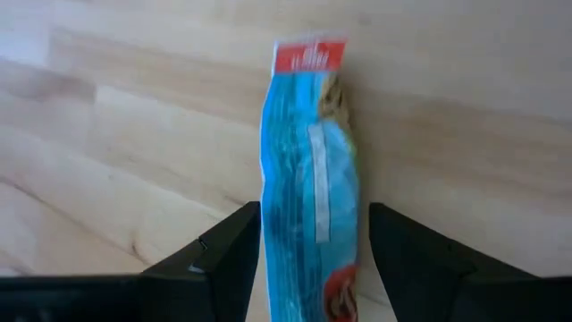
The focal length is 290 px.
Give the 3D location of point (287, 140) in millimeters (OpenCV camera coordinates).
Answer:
(0, -8, 103)

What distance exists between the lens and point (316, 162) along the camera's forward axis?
100 millimetres

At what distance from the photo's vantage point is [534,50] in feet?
0.32

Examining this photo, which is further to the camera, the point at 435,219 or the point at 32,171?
the point at 32,171

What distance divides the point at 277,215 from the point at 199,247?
0.120 ft

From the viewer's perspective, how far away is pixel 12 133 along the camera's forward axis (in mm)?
195

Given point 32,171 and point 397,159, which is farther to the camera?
point 32,171

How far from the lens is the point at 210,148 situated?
142 mm

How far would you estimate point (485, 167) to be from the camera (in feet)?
0.34

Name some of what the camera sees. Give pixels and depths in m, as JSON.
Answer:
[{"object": "blue-wrapped granola bar", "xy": [307, 153], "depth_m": 0.101}]

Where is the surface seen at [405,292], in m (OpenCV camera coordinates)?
(0.032, 0.035, 0.078)

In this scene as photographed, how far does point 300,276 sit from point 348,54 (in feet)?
0.29

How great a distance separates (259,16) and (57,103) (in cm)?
14.3

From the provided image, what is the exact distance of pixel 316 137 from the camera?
0.333ft

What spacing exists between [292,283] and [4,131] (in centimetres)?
23.0

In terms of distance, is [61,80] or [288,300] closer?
[288,300]

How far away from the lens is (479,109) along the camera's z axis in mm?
103

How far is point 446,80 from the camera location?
4.17 inches
